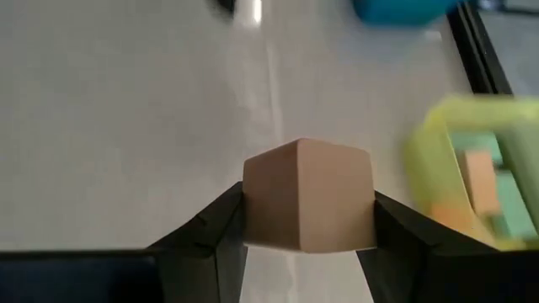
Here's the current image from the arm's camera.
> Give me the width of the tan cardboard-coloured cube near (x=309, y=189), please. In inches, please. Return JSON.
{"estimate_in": 1.6}
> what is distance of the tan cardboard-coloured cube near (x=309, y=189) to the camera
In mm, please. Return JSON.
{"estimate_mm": 73}
